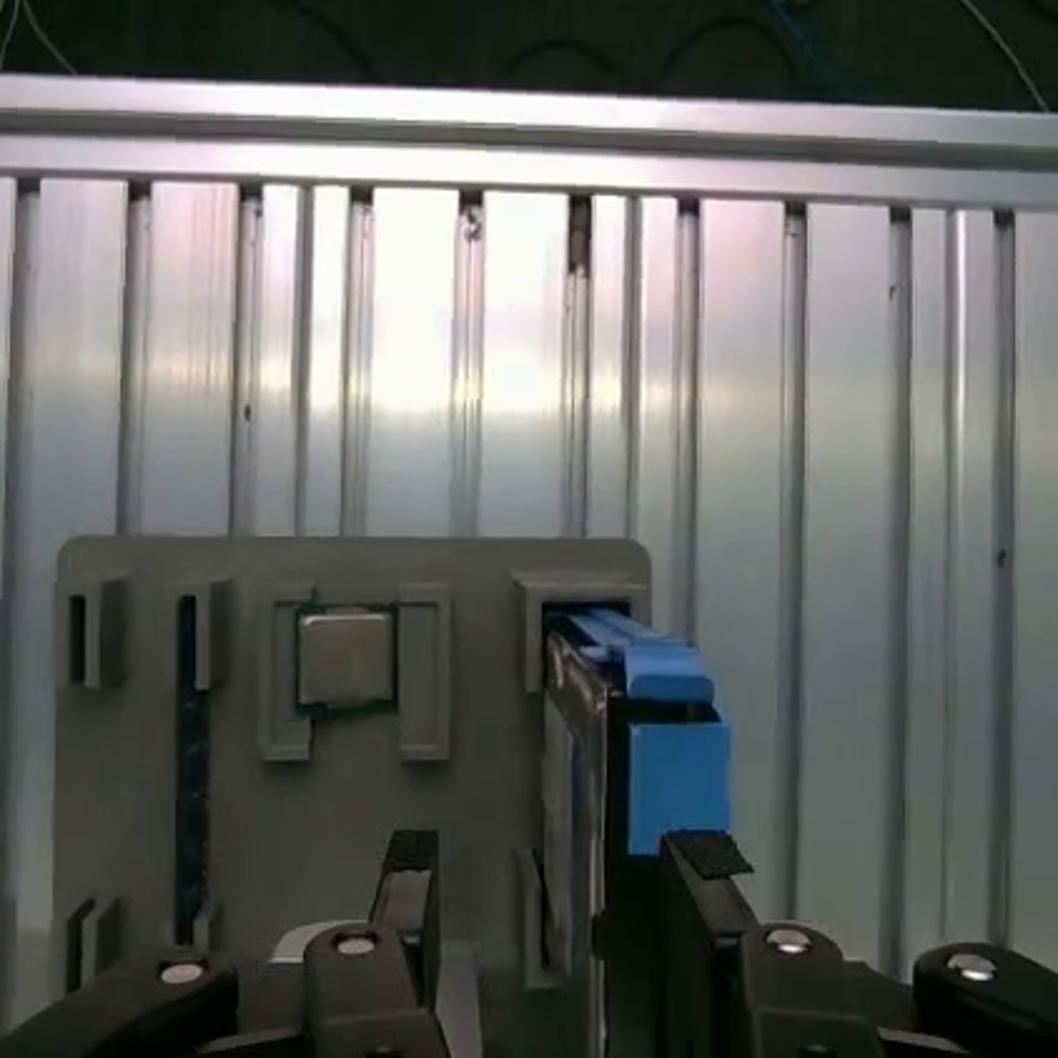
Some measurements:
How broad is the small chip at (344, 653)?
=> roughly 33 mm
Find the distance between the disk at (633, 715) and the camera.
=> roughly 201 mm
